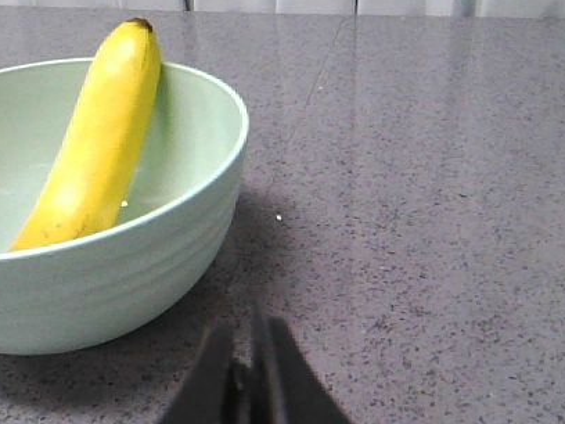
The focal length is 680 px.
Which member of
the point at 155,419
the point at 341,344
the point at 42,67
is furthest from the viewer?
the point at 42,67

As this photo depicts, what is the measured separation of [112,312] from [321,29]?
49.2 cm

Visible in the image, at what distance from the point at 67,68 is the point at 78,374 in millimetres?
183

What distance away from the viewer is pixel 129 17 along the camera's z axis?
29.63 inches

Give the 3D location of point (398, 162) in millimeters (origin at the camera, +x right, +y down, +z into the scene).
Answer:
(79, -34, 474)

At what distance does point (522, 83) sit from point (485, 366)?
32.8 centimetres

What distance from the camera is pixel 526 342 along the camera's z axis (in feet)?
1.09

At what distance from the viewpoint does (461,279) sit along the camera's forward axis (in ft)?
1.22

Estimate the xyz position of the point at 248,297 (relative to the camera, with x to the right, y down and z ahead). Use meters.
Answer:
(-0.018, 0.045, 0.361)

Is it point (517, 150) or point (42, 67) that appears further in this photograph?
point (517, 150)

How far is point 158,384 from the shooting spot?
312 mm

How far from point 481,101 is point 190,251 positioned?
0.34 m

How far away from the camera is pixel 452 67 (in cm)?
60.8

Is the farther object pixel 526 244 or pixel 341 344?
pixel 526 244

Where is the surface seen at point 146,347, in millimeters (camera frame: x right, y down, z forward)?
(-67, 66, 332)

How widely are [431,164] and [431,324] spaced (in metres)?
0.16

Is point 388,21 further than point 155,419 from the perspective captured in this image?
Yes

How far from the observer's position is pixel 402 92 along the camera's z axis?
57.0 centimetres

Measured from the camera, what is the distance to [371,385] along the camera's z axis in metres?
0.31

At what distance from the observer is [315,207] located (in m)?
0.43

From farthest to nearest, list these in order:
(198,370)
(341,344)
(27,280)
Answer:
(341,344), (27,280), (198,370)

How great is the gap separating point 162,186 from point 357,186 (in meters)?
0.13

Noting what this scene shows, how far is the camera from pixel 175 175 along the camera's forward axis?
15.80 inches
